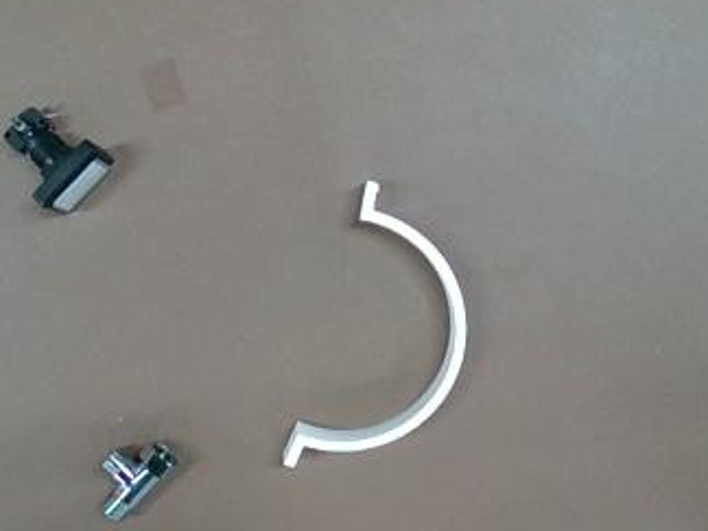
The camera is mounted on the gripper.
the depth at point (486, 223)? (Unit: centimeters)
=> 57.1 cm.
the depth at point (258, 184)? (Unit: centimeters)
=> 56.4 cm.
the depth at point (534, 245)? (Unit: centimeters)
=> 57.3 cm.
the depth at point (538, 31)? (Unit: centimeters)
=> 56.7 cm.
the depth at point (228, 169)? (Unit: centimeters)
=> 56.2 cm.
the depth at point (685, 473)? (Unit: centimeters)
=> 58.4 cm.
